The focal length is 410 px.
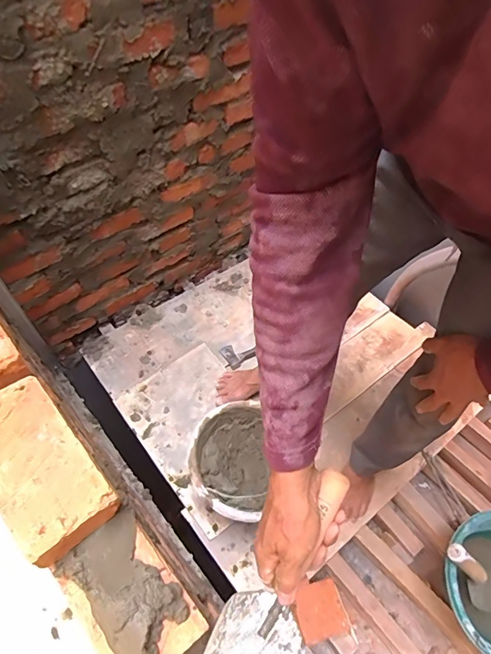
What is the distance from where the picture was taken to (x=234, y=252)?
144.9 centimetres

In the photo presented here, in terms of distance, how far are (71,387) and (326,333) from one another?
100.3 cm

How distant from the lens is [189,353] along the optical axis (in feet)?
3.907

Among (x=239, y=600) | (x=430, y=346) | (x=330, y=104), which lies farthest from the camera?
(x=430, y=346)

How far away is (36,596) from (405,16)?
3.076 feet

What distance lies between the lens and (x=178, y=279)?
1331 millimetres

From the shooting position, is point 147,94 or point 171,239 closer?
point 147,94

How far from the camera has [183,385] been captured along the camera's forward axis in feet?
3.696

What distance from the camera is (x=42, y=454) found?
0.450 metres

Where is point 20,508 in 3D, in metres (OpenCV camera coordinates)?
(-0.229, 0.187, 0.415)

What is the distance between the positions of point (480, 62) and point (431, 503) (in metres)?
1.058

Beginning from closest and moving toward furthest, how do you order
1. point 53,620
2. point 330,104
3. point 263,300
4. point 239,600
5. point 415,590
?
point 330,104 → point 263,300 → point 239,600 → point 53,620 → point 415,590

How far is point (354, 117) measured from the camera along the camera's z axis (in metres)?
0.253

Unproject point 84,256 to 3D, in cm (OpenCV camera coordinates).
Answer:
(-38.7, -16.8, 102.1)

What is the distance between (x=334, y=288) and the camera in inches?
13.34

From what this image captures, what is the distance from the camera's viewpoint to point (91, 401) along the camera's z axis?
4.176 feet

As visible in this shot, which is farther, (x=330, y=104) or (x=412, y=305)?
(x=412, y=305)

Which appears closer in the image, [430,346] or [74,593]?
[74,593]

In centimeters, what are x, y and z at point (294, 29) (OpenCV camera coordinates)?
(2.6, -15.7, 22.9)

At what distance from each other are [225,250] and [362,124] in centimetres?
115.8

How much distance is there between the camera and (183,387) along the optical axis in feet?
3.685

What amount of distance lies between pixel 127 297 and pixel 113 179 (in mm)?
376

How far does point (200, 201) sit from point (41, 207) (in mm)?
451
